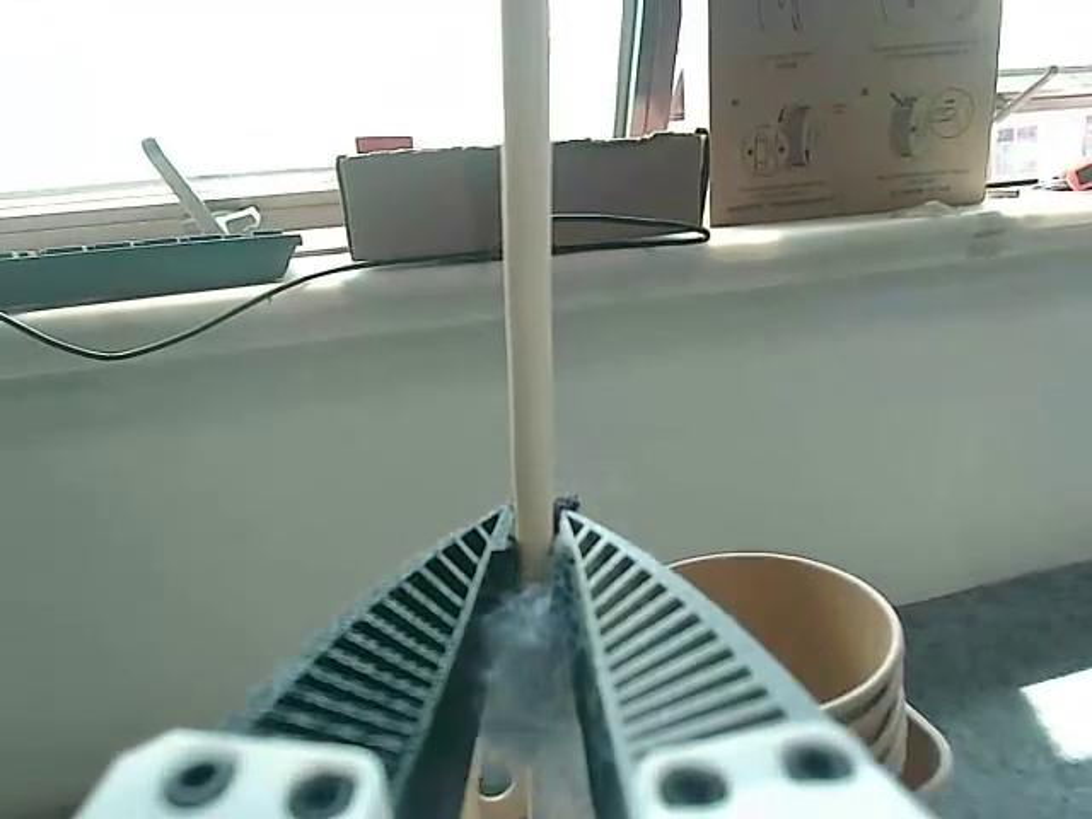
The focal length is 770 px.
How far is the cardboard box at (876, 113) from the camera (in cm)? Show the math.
Physical size ≈ 19.3 cm
Opposite edges: (710, 113), (992, 113)
Size in the image = 992 - 710 = 282 px
Distance = focal length × physical size / size in the image = 770 × 19.3 / 282 = 52.7 cm
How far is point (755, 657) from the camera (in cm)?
9.4
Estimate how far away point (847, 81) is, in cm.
49.0
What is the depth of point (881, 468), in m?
0.529
